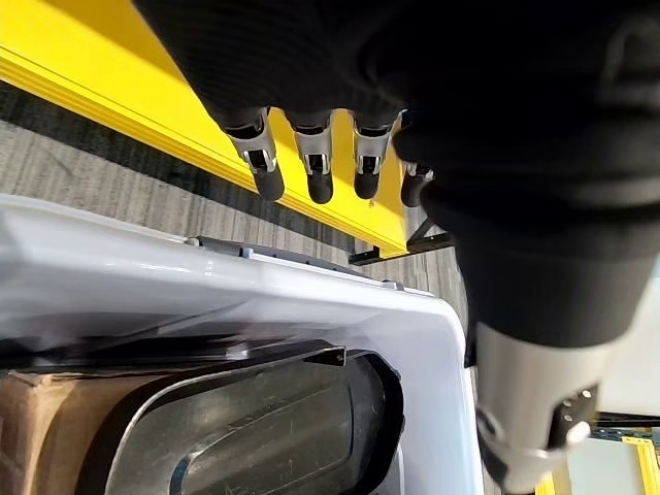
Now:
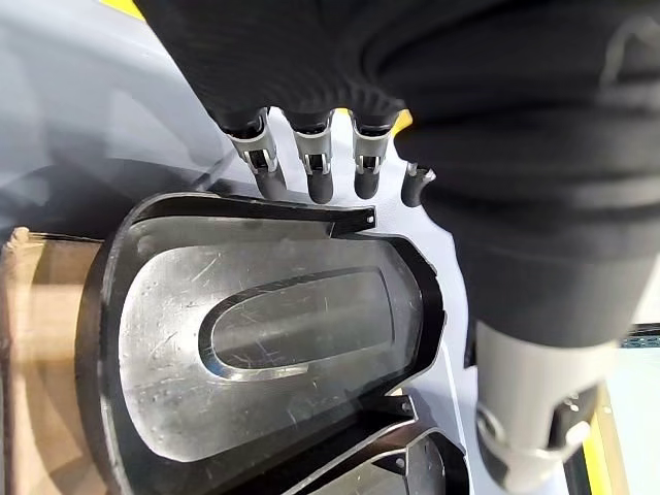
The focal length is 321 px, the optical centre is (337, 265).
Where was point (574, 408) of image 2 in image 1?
on the gripper
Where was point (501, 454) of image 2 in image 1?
on the gripper
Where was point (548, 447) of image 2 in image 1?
on the gripper
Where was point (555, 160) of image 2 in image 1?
on the gripper
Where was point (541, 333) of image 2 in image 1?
on the gripper
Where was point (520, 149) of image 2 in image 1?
on the gripper
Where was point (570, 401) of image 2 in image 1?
on the gripper
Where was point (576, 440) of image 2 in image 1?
on the gripper
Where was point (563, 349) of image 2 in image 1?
on the gripper
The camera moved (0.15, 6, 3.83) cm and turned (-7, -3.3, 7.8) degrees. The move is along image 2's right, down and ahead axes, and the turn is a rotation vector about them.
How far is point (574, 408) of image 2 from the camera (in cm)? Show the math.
In image 1: it moves with the camera, so can't triangulate
Depth ≈ 6.2 cm
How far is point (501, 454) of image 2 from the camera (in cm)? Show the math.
In image 1: it moves with the camera, so can't triangulate
Depth ≈ 7.4 cm
